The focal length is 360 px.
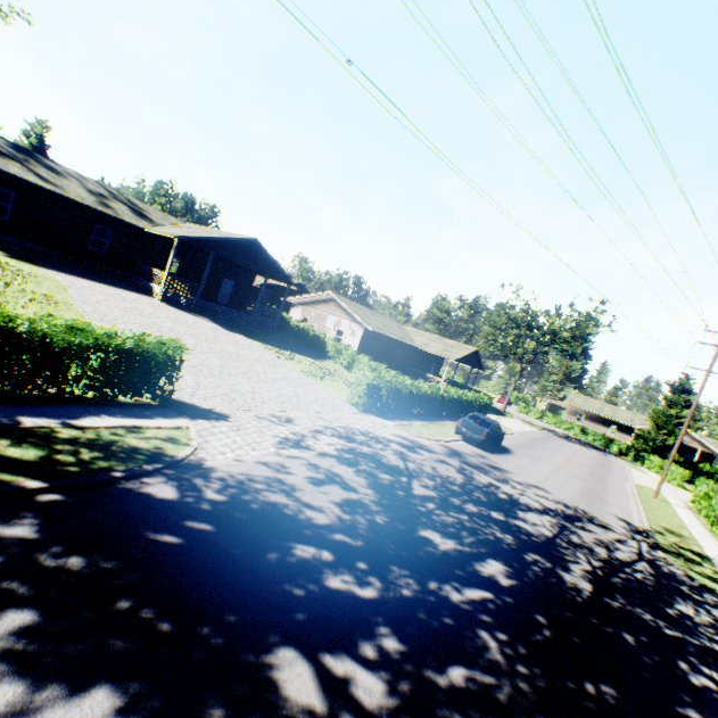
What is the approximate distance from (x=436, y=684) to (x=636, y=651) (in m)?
4.91

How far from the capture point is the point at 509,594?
7.14m

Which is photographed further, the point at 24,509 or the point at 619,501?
the point at 619,501

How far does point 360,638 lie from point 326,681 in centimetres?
83

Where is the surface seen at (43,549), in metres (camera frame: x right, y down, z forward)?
(-3.97, 2.40, 4.57)

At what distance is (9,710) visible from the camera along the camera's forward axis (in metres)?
2.98

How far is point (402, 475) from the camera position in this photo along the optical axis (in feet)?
38.5

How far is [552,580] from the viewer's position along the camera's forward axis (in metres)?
8.30

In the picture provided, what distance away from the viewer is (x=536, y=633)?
626 centimetres

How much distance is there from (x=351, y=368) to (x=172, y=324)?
1487 cm

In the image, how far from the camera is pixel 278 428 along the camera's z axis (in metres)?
11.8

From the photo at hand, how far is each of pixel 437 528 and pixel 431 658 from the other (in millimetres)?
4020

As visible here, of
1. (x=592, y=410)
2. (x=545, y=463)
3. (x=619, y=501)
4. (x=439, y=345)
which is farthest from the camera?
(x=592, y=410)

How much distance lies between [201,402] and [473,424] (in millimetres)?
14486

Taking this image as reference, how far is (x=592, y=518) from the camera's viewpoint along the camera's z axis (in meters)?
14.6

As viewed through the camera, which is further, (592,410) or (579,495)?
(592,410)

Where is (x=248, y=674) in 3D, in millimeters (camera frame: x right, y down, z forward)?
(-1194, 3421, 3923)

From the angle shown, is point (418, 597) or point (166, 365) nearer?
point (418, 597)

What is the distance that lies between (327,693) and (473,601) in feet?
11.7

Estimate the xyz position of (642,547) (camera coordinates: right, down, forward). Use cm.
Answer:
(1016, 680, 1299)

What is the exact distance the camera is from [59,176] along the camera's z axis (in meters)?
23.6

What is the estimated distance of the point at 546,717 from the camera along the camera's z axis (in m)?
4.68

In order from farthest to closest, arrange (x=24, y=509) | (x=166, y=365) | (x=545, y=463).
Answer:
(x=545, y=463), (x=166, y=365), (x=24, y=509)
